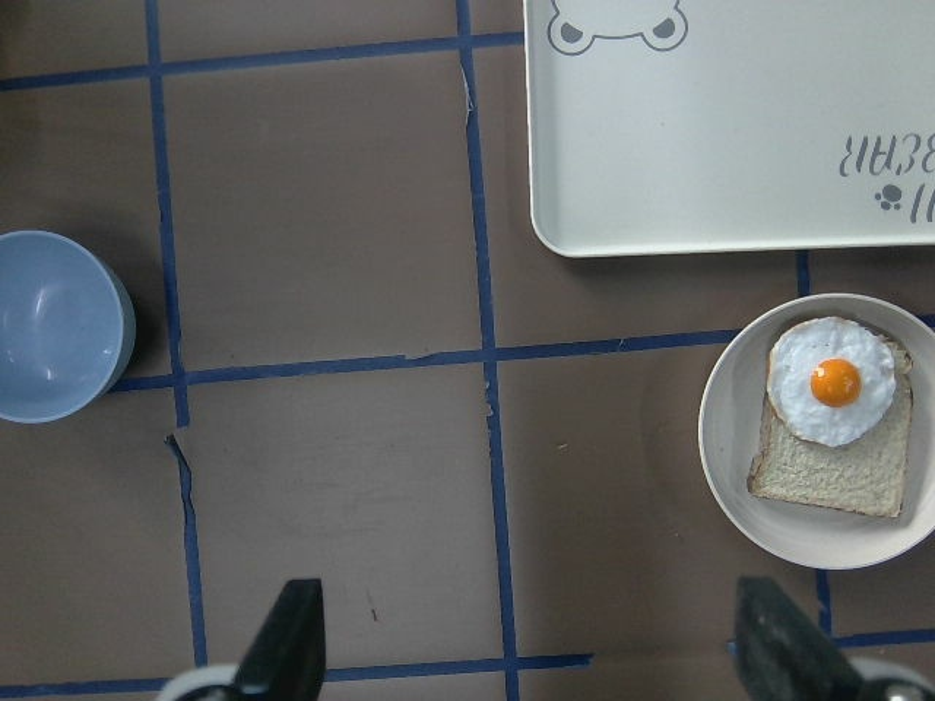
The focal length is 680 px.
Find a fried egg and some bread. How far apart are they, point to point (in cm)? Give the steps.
Fried egg: at (833, 378), depth ≈ 47.5 cm
Bread: at (858, 478), depth ≈ 49.3 cm
Gap across the image ≈ 7.8 cm
Depth gap = 49.3 - 47.5 = 1.8 cm
Straight-line distance = √(gap across the image² + depth gap²) = √(7.8² + 1.8²) = 8.0 cm
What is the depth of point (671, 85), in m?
0.511
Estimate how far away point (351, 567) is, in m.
0.524
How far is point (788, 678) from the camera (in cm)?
12.1
